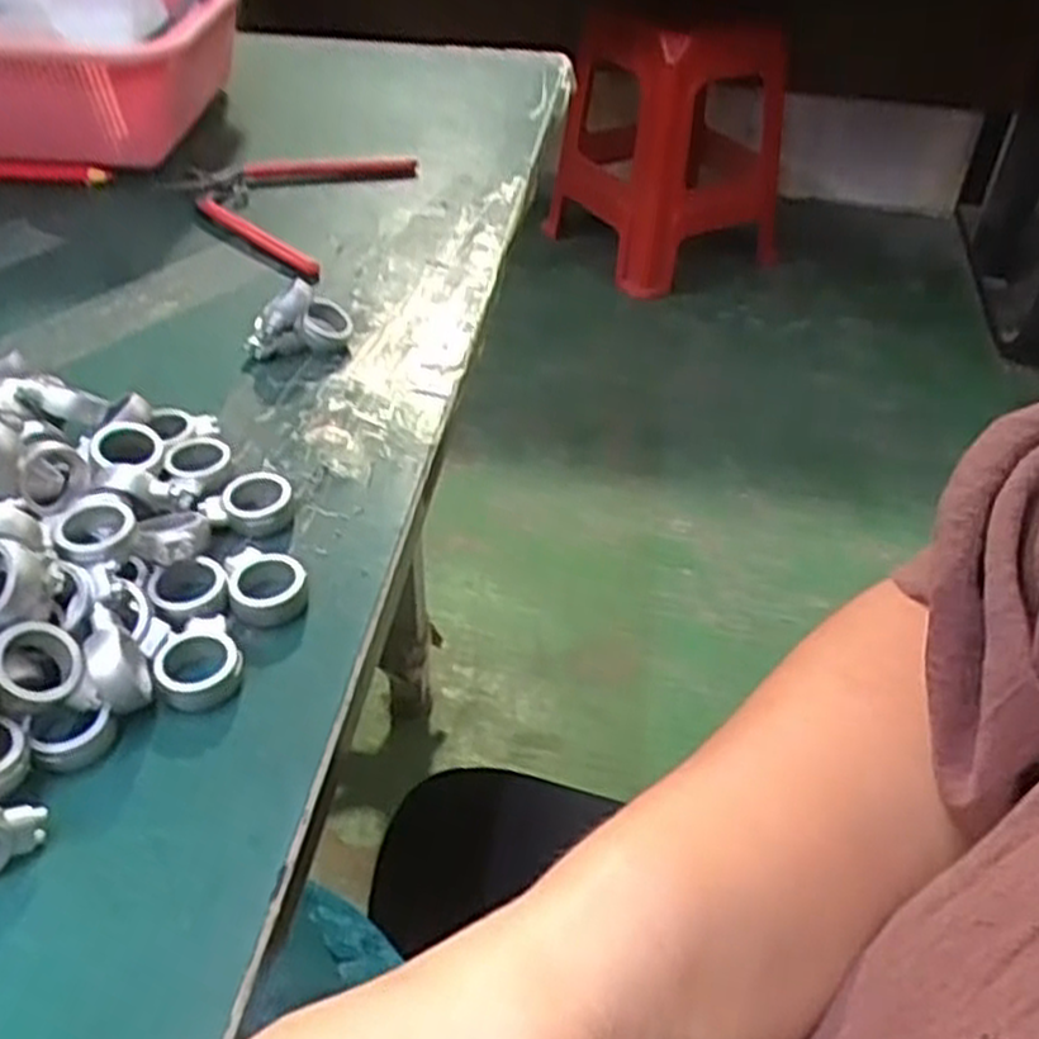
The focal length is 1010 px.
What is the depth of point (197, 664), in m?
0.315
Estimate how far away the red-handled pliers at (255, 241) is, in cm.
56.4
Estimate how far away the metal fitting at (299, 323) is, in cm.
45.3
